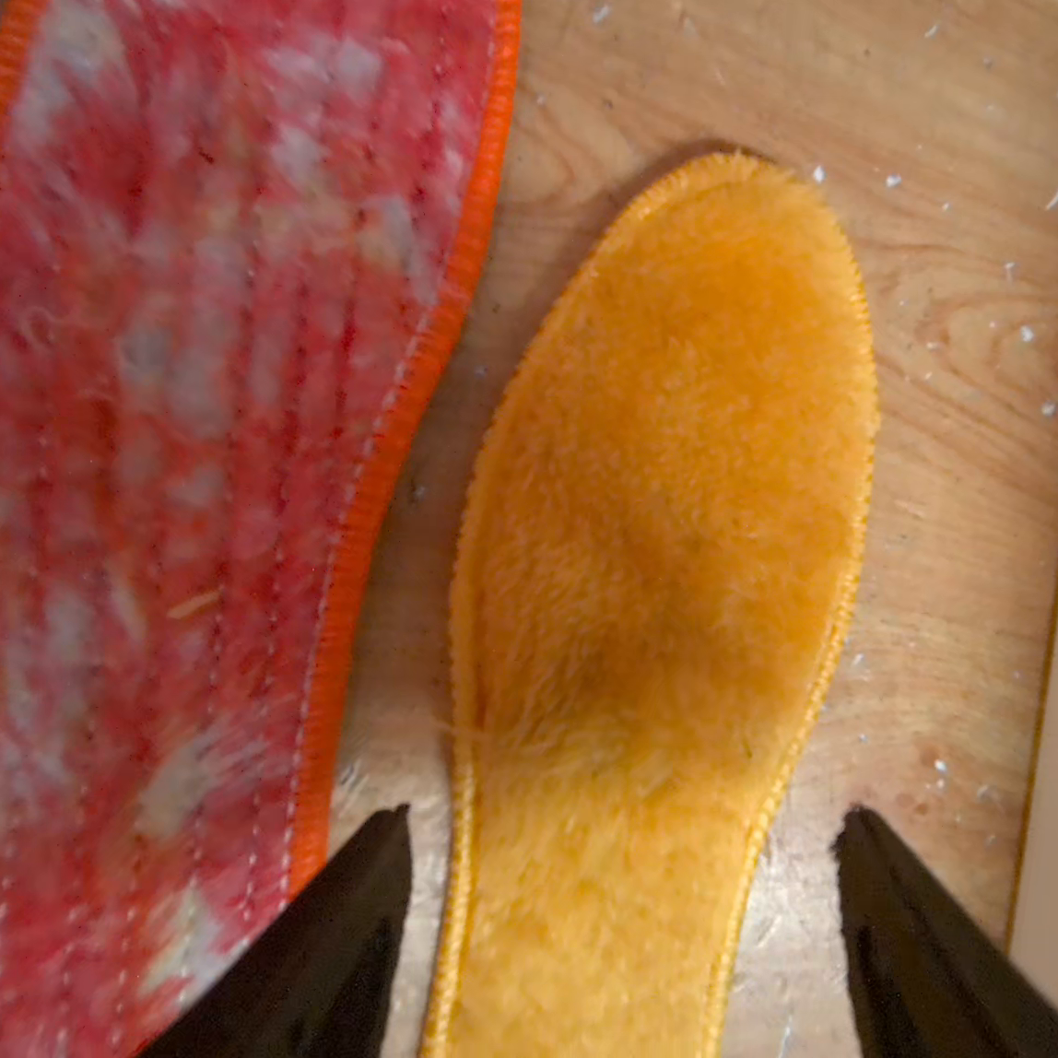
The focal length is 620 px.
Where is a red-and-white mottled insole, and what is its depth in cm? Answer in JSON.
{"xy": [240, 123], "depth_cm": 10.2}
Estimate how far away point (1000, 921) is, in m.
0.151
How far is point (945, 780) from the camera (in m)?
0.146
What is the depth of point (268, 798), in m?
0.106
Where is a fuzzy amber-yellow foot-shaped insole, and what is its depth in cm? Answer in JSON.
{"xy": [671, 484], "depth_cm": 12.1}
